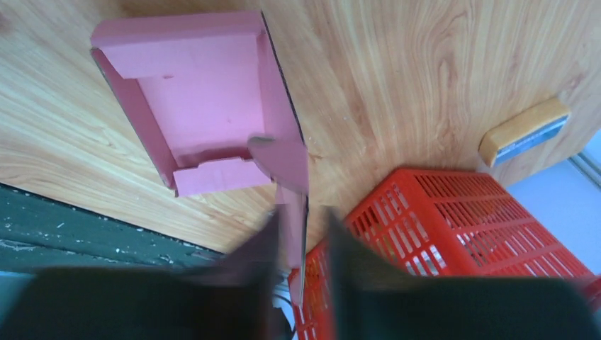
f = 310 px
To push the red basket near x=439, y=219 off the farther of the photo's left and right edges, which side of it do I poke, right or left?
Right.
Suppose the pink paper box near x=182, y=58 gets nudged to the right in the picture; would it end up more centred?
Yes.
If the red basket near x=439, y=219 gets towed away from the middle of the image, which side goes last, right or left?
Left.
